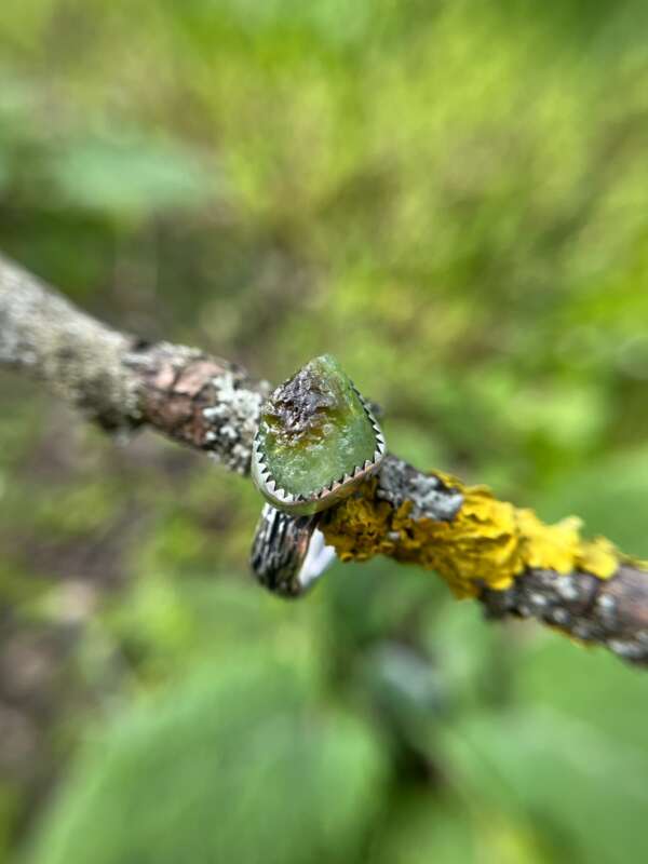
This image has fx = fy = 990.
**Question:** How far does the surface at (x=275, y=561) lie from the point of view of this shot? Report lengths in centimeters.
**Answer:** 11.5

**Question:** Give me the range from the camera to the ring at (x=307, y=469). Report lengths in centimeters.
**Answer:** 10.2

**Question:** I want to know how far the ring at (x=307, y=469) is from the raw green gemstone at (x=314, y=429). Report lengths in centimeters.
**Answer:** 0.5

**Question:** Estimate depth: the serrated bezel setting. Report lengths in centimeters.
**Answer:** 10.1

**Question:** Could you work out the distance between the serrated bezel setting at (x=325, y=491) and the lichen at (x=467, y=540)? Report lengths in centimeters.
**Answer:** 2.1

**Question:** how far away is the raw green gemstone from the camera in this shot
Report lengths in centimeters.
**Answer:** 10.4

